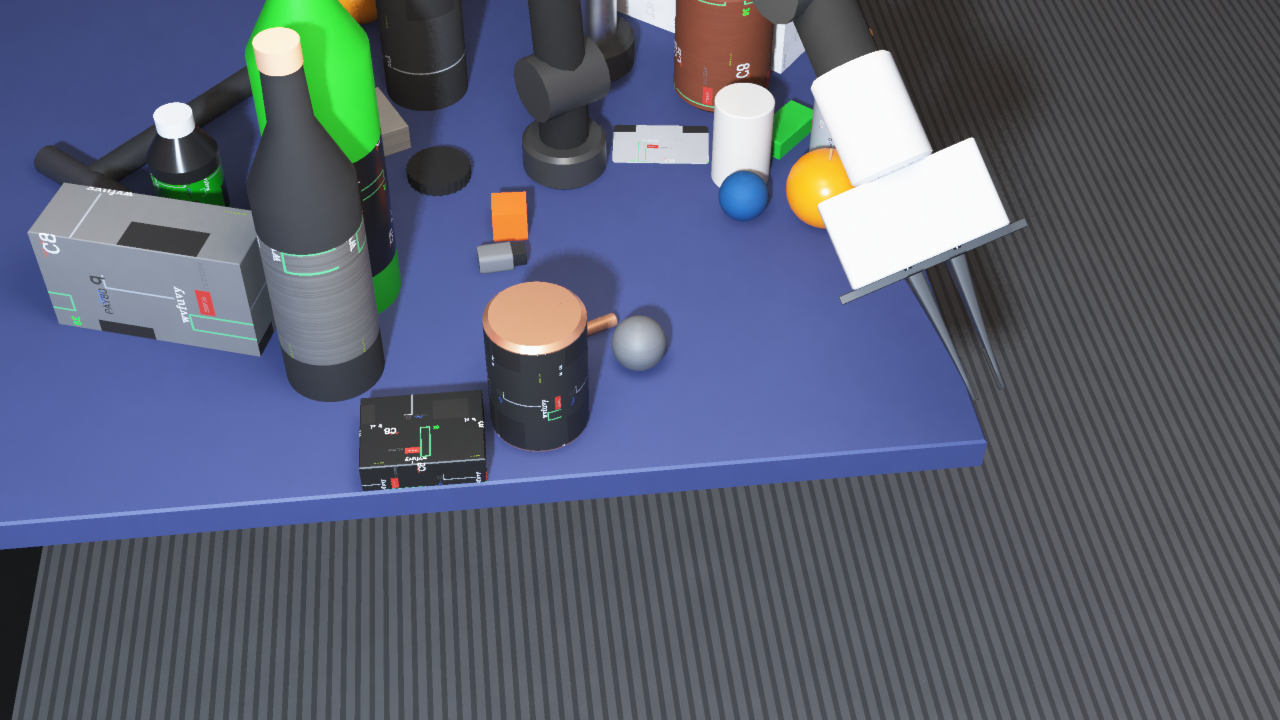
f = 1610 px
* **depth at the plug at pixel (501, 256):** 1.32 m
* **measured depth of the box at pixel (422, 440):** 1.16 m
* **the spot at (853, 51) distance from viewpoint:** 1.02 m
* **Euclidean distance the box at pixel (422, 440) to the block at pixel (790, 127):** 0.48 m
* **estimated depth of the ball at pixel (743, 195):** 1.35 m
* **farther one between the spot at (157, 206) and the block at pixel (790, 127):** the block at pixel (790, 127)
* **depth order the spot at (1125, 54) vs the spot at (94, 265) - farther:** the spot at (1125, 54)
